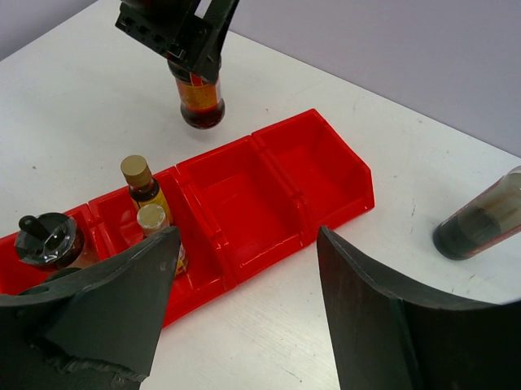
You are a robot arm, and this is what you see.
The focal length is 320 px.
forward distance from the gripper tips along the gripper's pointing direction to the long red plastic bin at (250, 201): 23.7 cm
